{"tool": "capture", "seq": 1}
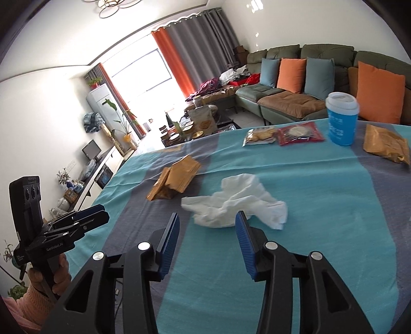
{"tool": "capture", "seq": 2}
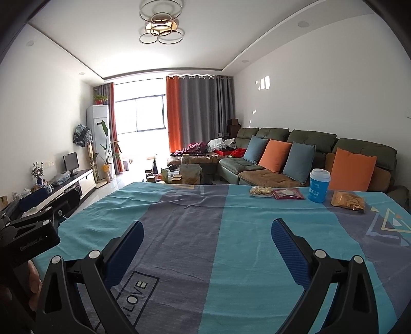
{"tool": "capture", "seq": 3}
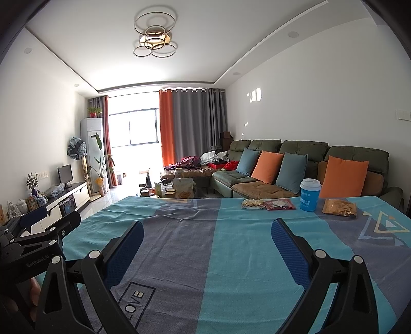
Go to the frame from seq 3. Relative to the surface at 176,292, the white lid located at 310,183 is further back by 17.3 cm.
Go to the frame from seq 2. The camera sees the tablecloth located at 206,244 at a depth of 23.1 cm.
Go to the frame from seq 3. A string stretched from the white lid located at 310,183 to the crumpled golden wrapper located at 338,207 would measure 11.9 cm.
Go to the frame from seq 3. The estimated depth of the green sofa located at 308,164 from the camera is 131.9 cm.
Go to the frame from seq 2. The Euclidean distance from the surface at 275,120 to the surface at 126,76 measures 325.1 cm.
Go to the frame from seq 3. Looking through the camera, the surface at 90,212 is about 200.5 cm away.
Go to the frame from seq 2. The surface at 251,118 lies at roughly 303.4 cm from the camera.
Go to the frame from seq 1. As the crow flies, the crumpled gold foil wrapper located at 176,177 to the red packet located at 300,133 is 22.4 cm.
